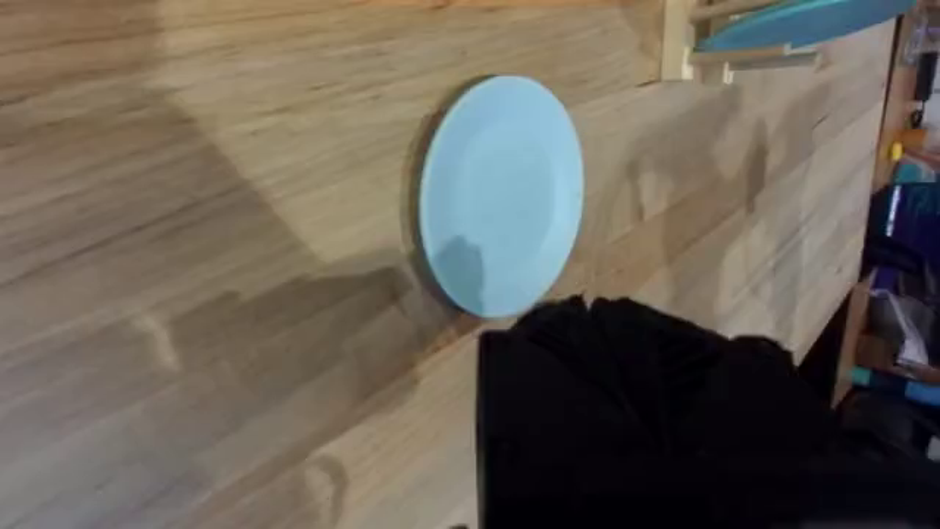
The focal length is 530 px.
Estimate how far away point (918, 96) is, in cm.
181.6
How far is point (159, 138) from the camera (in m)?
0.157
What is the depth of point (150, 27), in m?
0.151
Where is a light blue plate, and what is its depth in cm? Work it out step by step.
Pixel: (504, 174)
Endpoints: (500, 77), (500, 316)
Span in pixels = 316 - 77 = 239 px
True span ≈ 11.4 cm
Depth = focal length * true span / span in pixels = 530 * 11.4 / 239 = 25.3 cm
